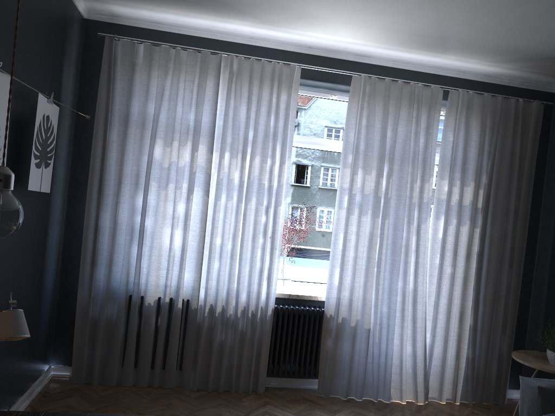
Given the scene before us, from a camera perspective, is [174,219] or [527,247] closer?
[174,219]

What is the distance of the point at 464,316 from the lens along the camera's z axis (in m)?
4.28

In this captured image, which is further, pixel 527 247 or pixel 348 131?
pixel 527 247

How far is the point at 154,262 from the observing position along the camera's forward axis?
3.88 m

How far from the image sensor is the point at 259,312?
399 centimetres

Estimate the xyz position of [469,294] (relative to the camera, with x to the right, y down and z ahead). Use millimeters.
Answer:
(1710, 701, 4278)

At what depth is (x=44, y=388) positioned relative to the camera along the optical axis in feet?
12.2

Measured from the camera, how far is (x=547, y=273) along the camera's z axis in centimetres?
444

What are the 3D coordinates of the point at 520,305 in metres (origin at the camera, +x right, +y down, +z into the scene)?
(2.32, 0.86, 4.60)

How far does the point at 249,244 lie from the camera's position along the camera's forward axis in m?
4.02

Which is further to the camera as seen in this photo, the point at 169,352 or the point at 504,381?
the point at 504,381

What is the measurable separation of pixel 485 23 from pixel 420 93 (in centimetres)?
89

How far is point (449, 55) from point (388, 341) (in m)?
2.49

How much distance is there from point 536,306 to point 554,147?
4.97 ft

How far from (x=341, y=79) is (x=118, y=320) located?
2785 mm

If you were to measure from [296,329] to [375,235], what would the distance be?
1058mm

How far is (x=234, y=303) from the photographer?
4012 mm

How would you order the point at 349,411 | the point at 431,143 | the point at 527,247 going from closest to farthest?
the point at 349,411
the point at 431,143
the point at 527,247

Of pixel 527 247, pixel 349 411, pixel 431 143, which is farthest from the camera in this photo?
pixel 527 247

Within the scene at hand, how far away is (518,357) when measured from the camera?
3.77 metres

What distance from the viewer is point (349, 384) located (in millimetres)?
4170

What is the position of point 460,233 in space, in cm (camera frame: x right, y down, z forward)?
(162, 16, 425)

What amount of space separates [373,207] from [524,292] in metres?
1.79
